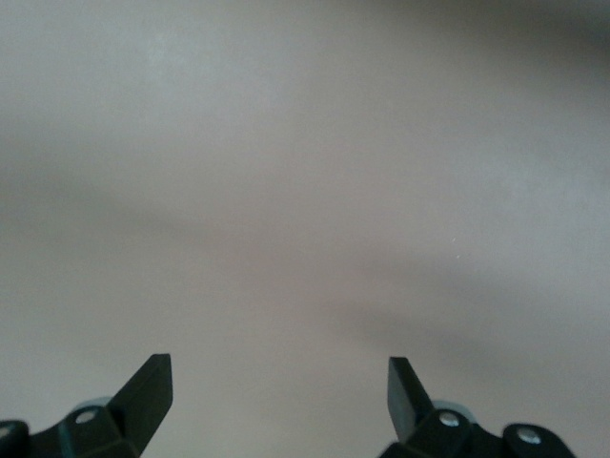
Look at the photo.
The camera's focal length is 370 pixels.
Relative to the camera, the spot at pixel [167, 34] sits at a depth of 44.4 centimeters.
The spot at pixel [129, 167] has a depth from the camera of 47.9 centimeters.
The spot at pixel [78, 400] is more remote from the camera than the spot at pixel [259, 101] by 10.1 centimeters.
